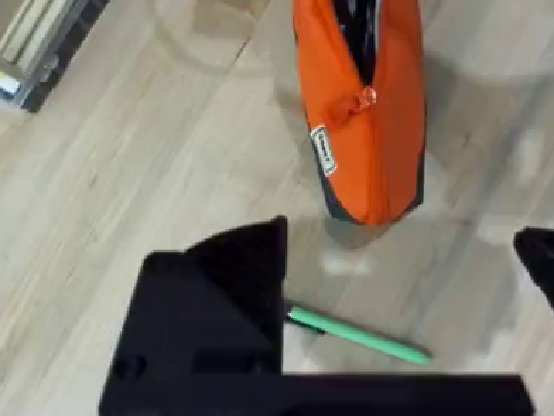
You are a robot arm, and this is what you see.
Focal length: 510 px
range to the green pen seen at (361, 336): 16.1in.
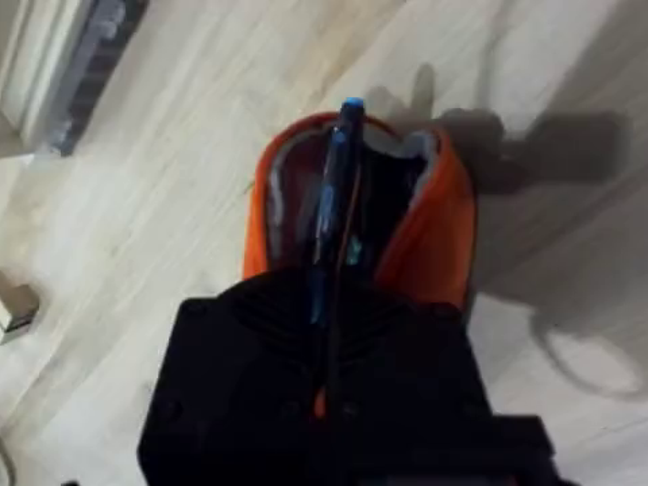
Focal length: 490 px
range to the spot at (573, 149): 8.9in.
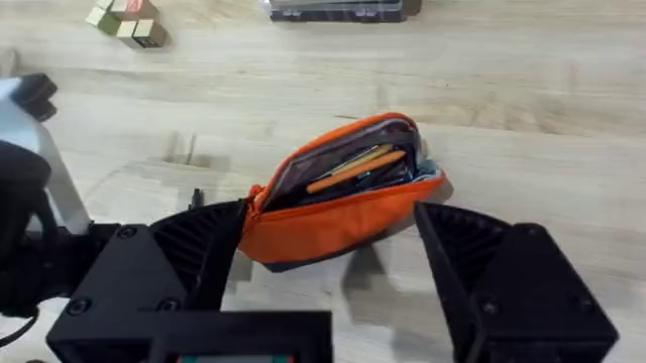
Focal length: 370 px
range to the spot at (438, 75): 17.6in.
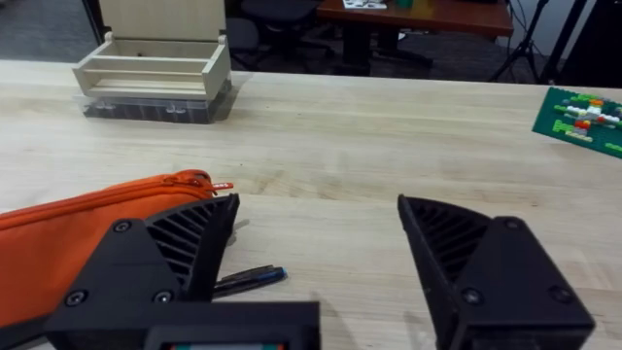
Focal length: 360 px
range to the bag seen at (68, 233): 10.3in.
